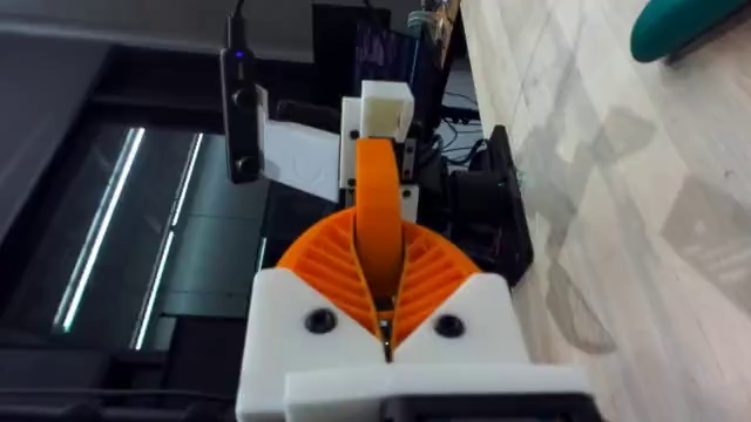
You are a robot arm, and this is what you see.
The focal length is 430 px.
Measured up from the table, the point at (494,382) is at 6 inches.
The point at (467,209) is 2 inches above the table.
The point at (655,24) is 1 inch above the table.
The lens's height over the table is 7 inches.
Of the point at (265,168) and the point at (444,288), the point at (444,288) is lower.
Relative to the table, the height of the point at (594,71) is 0 inches.
